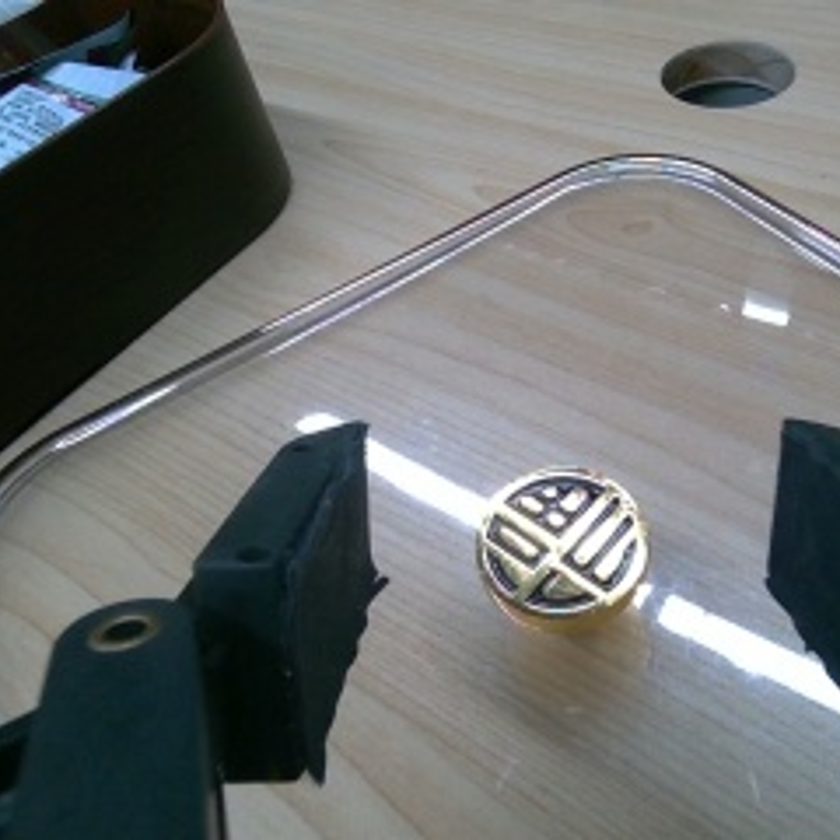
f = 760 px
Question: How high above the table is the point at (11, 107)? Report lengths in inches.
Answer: 2.1 inches

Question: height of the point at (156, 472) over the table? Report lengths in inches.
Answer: 0.0 inches

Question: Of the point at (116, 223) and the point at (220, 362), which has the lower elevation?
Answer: The point at (220, 362)

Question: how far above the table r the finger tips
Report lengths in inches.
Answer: 2.5 inches

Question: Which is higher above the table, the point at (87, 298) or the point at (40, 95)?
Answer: The point at (40, 95)

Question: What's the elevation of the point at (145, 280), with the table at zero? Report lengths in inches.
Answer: 0.6 inches

